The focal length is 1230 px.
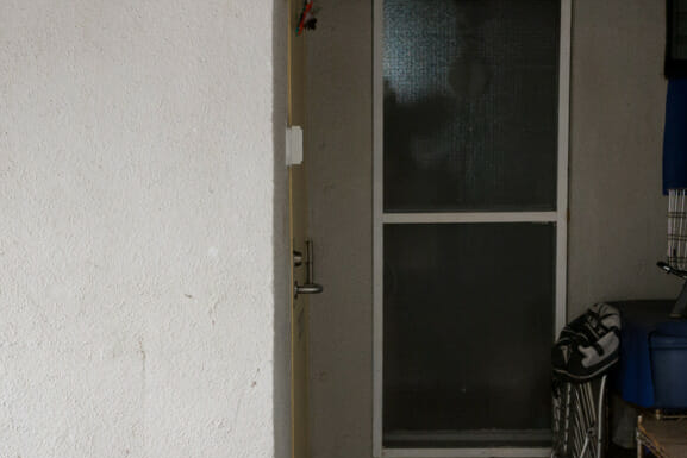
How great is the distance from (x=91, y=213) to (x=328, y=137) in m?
1.50

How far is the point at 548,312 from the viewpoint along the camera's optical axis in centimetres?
460

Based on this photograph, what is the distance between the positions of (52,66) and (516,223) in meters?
1.99

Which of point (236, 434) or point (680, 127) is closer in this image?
point (236, 434)

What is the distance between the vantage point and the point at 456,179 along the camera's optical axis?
458cm

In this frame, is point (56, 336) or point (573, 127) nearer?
point (56, 336)

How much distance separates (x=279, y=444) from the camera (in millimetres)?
3355

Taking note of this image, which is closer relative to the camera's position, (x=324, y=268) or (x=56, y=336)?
(x=56, y=336)

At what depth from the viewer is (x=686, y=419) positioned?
3753 millimetres

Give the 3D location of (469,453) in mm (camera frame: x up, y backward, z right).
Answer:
(-849, -4605, 476)

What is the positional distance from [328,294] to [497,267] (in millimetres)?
640

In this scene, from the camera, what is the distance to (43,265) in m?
3.23

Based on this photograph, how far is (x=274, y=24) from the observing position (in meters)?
3.21

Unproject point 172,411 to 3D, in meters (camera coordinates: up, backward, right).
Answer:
(-0.48, -3.23, -0.45)

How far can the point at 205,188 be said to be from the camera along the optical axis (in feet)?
10.5

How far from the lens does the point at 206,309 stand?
10.6 feet

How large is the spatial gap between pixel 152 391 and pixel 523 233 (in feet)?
6.01

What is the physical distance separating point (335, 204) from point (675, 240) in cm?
124

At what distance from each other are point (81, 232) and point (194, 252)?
298mm

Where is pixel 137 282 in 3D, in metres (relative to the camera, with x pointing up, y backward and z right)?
(-0.14, -3.22, -0.54)

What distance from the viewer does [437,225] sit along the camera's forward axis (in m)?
4.59
